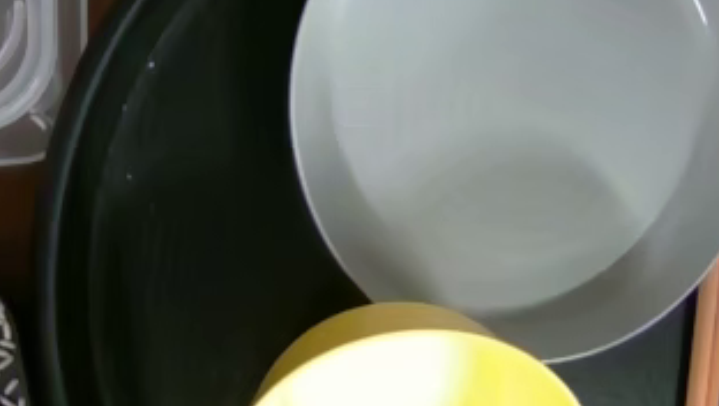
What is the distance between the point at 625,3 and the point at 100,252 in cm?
21.7

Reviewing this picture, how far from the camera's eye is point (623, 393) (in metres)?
0.31

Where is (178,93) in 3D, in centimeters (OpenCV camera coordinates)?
(-6.2, -3.7, 26.1)

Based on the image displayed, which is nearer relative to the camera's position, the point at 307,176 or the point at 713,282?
the point at 307,176

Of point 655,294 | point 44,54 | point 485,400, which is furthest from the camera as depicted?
point 655,294

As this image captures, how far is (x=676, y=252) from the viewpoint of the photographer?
29.9 cm

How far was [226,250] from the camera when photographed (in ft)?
0.88

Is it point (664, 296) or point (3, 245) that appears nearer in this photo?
point (3, 245)

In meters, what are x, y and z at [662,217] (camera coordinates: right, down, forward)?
(0.123, 0.006, 0.306)

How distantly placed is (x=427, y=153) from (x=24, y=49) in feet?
0.47

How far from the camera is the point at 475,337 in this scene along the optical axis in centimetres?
23.0

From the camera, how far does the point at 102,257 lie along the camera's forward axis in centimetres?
25.5

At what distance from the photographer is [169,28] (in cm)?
25.8

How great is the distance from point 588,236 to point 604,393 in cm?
6.7

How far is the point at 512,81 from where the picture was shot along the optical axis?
0.947 feet

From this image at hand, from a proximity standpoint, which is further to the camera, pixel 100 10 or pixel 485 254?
pixel 485 254

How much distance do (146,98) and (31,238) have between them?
0.204 feet

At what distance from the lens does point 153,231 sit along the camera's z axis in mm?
260

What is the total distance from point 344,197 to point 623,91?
120mm

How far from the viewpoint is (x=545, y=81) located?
0.29m

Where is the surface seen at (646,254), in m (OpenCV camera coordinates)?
(0.116, 0.021, 0.303)

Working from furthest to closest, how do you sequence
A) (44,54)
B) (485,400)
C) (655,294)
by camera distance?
1. (655,294)
2. (485,400)
3. (44,54)
